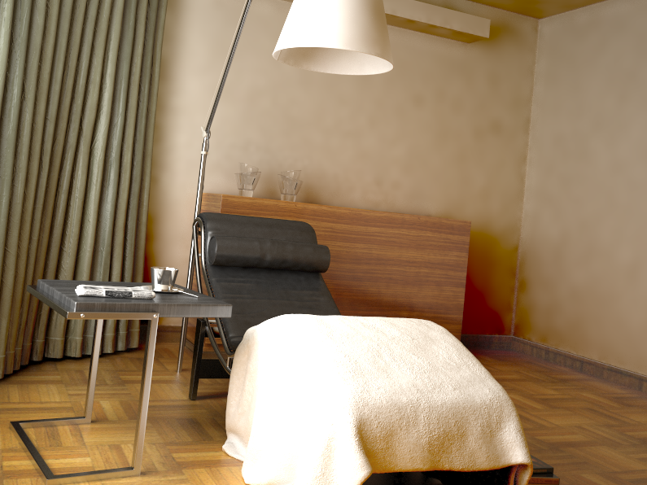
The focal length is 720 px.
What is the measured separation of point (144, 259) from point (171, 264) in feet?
1.06

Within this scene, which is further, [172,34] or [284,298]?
[172,34]

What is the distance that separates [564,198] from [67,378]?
11.2 ft

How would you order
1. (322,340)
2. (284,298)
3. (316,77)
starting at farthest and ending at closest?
(316,77) → (284,298) → (322,340)

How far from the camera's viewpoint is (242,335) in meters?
2.90

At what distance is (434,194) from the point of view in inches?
198

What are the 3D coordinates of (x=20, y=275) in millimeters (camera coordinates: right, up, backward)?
(-1320, -142, -3158)

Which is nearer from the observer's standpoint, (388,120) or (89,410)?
(89,410)

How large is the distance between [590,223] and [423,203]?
110 cm

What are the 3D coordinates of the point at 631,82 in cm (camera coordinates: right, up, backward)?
(196, 102, -451)

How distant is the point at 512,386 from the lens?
4.12 m

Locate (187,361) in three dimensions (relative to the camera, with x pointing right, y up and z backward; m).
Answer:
(-0.72, -0.62, -3.87)

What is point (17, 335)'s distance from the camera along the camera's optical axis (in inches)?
128

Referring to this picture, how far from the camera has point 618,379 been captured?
14.8 ft

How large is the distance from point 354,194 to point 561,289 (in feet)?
5.17

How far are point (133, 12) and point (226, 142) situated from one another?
1005 millimetres

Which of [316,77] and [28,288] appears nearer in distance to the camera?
[28,288]

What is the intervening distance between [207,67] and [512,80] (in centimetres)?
232

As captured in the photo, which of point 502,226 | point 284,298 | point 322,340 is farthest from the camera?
point 502,226

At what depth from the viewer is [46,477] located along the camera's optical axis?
7.00 ft

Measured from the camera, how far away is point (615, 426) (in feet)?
11.4

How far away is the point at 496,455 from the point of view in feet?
6.94

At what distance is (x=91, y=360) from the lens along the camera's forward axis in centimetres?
269
